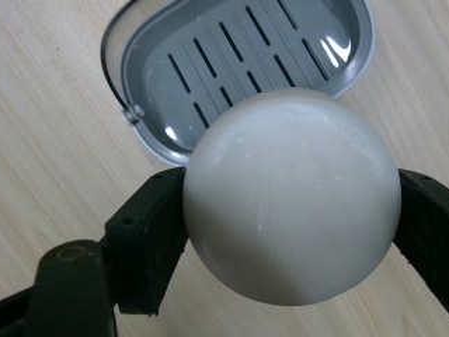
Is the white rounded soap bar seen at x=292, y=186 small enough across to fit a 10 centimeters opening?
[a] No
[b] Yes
[b] Yes
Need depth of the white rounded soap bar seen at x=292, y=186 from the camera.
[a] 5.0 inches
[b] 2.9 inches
[b] 2.9 inches
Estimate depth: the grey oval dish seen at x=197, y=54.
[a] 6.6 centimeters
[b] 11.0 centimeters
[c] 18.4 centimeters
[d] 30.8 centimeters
[c] 18.4 centimeters
